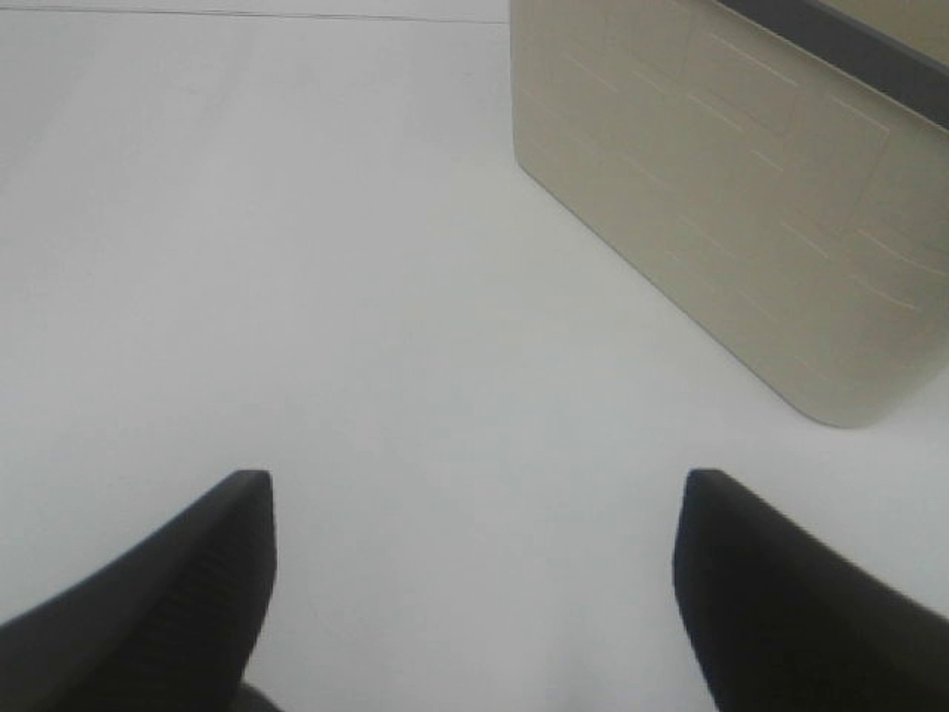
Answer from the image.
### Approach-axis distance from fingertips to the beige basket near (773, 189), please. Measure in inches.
Approximately 9.5 inches

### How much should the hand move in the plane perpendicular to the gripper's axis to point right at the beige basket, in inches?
Right 5.6 inches / up 0.4 inches

